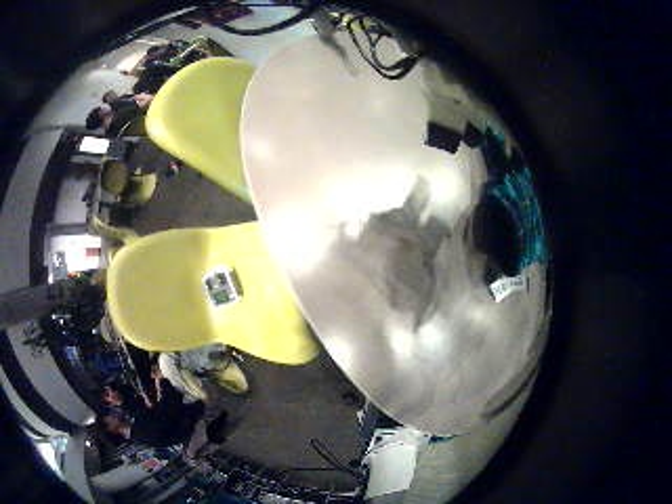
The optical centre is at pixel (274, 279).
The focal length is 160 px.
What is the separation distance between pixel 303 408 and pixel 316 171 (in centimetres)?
155.8

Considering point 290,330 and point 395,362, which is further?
point 290,330

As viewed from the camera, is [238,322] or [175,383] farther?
[175,383]

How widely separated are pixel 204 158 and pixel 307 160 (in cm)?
25.4

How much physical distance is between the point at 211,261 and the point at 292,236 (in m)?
0.565

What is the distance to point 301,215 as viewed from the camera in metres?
0.137

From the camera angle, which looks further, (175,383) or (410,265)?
(175,383)

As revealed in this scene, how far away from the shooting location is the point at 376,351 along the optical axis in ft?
0.393

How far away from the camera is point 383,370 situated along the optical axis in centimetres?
11.7

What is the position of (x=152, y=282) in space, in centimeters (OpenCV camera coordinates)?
(-43.4, 1.1, 47.7)

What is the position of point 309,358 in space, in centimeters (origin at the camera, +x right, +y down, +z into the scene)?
(13.0, 28.3, 52.2)

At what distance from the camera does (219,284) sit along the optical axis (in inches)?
23.51

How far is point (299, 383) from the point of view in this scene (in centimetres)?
107.3

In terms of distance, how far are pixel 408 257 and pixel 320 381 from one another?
3.929 feet

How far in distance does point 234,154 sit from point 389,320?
0.423 m

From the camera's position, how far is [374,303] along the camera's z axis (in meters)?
0.118

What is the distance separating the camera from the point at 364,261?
119mm

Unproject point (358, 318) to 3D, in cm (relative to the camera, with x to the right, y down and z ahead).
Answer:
(7.4, 3.4, 12.6)

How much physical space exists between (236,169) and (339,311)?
0.369 metres

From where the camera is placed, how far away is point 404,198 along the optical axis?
3.75 inches

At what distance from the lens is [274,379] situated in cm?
116.6

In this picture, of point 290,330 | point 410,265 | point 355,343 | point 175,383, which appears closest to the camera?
point 410,265

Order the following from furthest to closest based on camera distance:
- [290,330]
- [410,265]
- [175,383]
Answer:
[175,383] → [290,330] → [410,265]
